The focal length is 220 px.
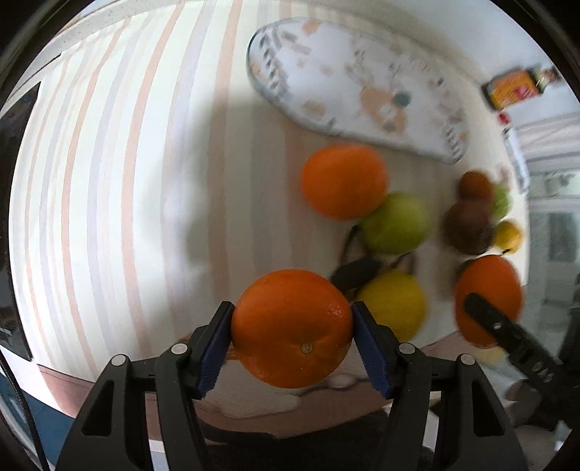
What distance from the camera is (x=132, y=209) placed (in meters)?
0.14

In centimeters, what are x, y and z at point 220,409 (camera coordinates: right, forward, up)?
(-6.6, 15.8, -15.1)

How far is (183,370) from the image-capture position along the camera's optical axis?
6.4cm

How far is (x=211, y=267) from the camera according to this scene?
0.15 metres

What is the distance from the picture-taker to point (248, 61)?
14.4 cm

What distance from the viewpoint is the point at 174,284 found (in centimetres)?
14.8

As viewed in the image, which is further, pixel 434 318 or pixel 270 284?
pixel 434 318

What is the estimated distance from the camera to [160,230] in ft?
0.47

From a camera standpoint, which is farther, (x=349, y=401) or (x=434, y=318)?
(x=434, y=318)

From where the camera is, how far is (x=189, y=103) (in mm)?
143

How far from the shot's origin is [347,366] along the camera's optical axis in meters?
0.18

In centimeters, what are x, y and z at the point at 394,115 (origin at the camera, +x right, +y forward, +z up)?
(10.4, 17.8, 13.2)

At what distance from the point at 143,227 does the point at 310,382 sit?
15.2 centimetres

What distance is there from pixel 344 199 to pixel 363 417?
24.7cm

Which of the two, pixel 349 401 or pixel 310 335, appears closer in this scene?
pixel 310 335

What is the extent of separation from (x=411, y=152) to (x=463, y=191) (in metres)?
0.08

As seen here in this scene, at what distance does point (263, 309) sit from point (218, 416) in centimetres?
16.5

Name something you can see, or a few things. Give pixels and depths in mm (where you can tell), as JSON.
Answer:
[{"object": "green apple", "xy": [397, 223], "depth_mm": 135}, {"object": "striped tablecloth", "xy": [109, 181], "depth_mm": 130}, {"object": "lemon", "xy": [393, 308], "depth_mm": 136}, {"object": "orange", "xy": [488, 286]}, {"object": "empty patterned oval plate", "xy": [355, 91], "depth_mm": 168}]
